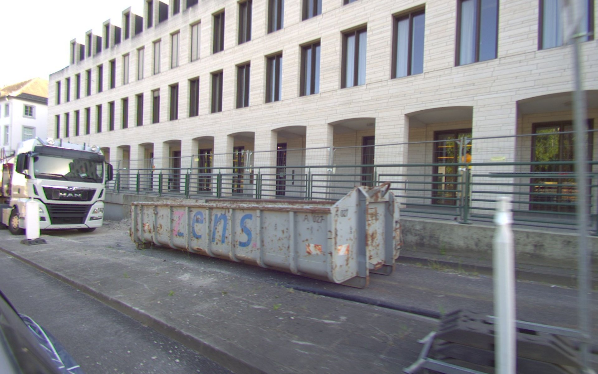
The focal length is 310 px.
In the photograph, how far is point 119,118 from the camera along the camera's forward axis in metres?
27.2

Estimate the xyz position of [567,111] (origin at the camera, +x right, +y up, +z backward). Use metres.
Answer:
(9.97, 2.63, -11.35)

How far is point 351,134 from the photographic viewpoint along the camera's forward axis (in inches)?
664

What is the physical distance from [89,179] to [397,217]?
11.6 meters

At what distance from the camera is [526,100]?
10137 mm

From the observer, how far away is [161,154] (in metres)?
23.2

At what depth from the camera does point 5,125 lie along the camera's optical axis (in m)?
43.4

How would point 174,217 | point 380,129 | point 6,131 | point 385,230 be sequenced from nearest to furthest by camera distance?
point 385,230 → point 174,217 → point 380,129 → point 6,131

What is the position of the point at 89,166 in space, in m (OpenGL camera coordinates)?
(-8.87, 0.80, -13.46)

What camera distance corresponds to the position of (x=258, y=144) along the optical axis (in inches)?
680

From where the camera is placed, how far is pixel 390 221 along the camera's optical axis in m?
5.43

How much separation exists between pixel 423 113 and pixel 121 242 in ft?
39.7

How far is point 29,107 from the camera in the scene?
144 ft

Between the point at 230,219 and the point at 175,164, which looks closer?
the point at 230,219

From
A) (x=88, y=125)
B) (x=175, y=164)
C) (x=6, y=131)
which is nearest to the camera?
(x=175, y=164)

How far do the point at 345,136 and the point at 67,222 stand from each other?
43.1ft

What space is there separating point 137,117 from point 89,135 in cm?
834

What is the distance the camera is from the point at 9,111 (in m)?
43.0

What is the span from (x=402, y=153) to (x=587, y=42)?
419 inches

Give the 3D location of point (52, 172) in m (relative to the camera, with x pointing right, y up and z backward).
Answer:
(-9.81, 0.53, -12.60)

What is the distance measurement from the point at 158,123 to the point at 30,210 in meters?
16.0

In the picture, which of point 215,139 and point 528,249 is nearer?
point 528,249

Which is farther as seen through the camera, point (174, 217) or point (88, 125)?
point (88, 125)
